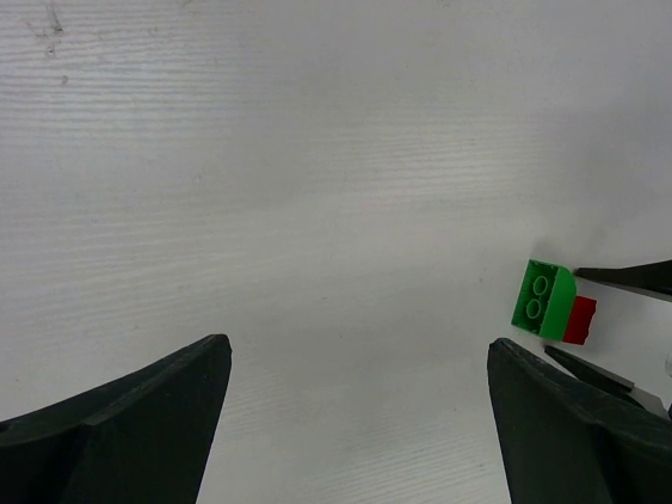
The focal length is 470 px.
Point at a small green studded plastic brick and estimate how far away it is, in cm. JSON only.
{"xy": [548, 292], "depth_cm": 29.9}
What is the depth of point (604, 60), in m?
0.306
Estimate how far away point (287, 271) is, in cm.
26.5
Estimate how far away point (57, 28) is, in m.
0.208
